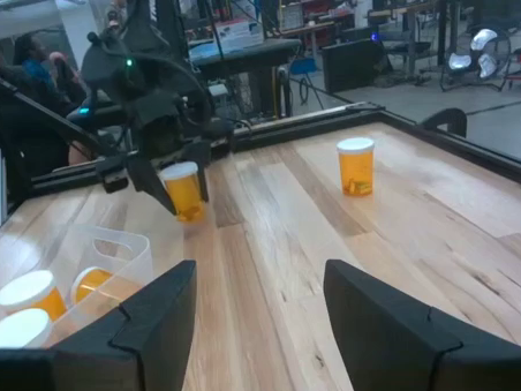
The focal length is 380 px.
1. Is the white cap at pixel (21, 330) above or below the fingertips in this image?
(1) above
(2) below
2
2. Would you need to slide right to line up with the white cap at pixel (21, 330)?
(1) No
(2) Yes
1
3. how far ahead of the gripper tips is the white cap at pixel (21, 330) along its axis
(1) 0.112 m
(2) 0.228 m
1
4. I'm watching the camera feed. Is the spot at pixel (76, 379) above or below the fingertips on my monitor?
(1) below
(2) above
1
